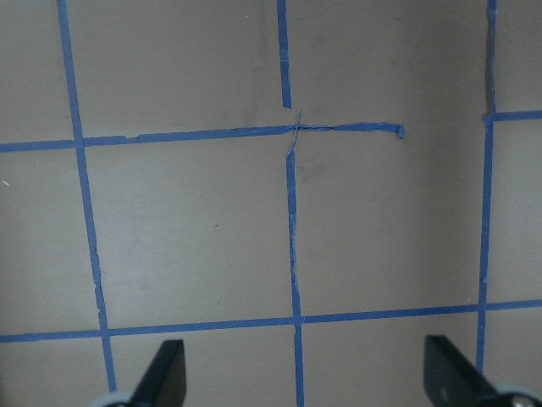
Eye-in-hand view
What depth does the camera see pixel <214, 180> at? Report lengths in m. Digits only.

0.474

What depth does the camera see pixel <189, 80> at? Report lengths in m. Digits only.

0.453

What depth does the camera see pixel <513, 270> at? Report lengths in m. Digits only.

0.502

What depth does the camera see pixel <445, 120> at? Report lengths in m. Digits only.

0.468

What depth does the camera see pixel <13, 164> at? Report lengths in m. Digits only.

0.465

